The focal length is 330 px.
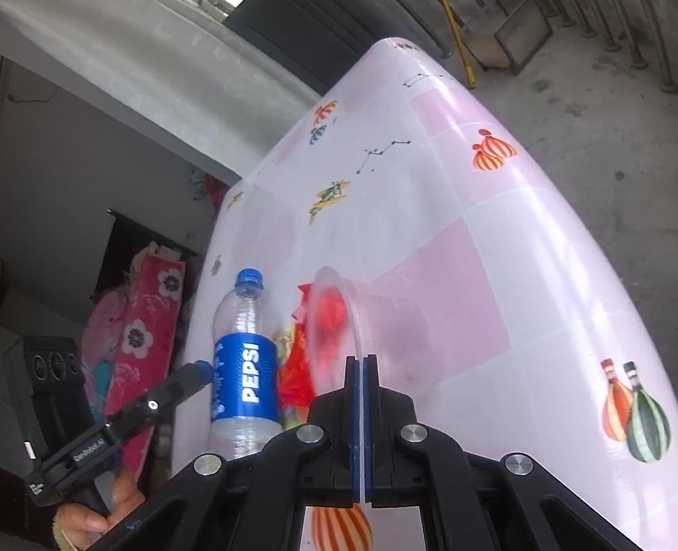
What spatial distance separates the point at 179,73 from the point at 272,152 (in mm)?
553

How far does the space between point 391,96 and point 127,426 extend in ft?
1.39

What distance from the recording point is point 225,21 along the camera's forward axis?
76.1 centimetres

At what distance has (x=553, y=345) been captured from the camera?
0.448ft

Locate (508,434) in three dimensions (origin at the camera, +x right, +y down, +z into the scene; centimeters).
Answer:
(8.0, 7.6, 13.2)

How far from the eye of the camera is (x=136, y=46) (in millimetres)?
689

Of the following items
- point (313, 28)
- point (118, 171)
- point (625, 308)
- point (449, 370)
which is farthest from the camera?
point (118, 171)

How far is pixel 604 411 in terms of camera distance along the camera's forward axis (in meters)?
0.10

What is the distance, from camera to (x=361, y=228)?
288 mm

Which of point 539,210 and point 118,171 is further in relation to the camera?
point 118,171

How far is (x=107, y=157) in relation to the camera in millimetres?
1615

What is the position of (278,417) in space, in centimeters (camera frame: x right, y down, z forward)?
(-5.0, 11.1, 24.6)

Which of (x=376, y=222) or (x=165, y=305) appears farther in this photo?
(x=165, y=305)

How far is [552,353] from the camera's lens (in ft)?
0.44

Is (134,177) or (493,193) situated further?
(134,177)

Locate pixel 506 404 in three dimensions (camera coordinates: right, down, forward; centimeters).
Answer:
(8.1, 6.3, 14.0)

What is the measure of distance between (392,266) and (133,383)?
191.7 cm

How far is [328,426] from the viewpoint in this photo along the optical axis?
0.275 ft

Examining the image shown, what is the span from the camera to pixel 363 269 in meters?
0.26

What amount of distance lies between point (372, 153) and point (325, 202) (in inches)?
2.86

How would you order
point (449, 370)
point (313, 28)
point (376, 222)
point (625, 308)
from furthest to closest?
point (313, 28) → point (376, 222) → point (449, 370) → point (625, 308)

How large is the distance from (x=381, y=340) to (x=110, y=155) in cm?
215.5

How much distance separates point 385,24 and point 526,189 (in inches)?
40.31
